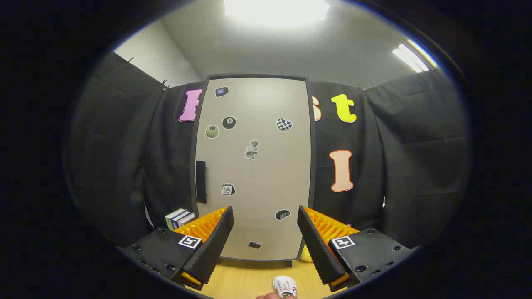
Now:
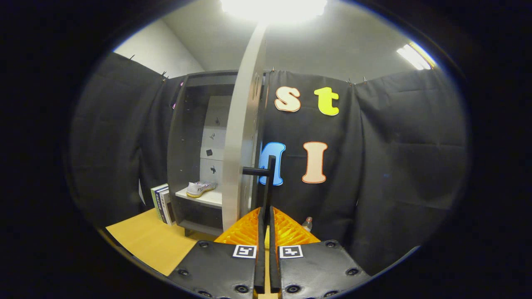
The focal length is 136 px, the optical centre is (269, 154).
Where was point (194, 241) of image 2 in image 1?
hidden
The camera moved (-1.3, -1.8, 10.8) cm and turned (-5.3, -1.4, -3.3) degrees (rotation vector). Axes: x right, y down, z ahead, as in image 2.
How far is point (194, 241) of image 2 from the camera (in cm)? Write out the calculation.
Match in image 1: hidden, so can't triangulate
Depth by eye ≈ 48.5 cm
